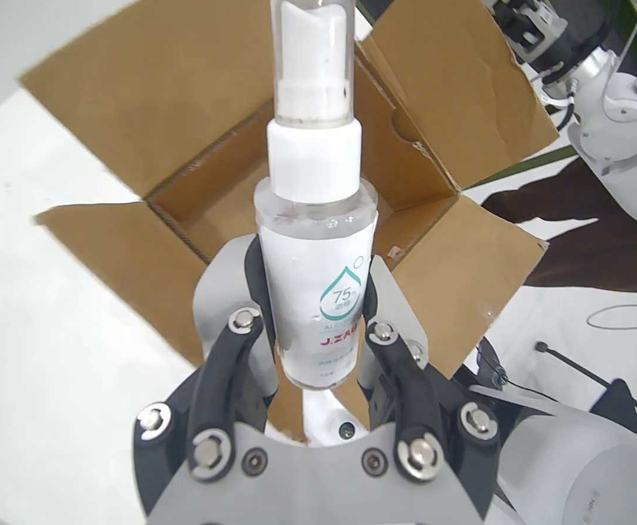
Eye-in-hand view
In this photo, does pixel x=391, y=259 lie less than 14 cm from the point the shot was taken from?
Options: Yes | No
No
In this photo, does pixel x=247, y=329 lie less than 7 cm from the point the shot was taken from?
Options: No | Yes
No
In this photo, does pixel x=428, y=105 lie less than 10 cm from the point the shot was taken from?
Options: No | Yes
No
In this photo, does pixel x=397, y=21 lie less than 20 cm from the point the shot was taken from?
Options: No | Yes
No
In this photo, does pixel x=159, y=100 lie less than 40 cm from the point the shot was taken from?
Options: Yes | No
Yes
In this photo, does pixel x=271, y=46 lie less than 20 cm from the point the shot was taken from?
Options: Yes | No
No
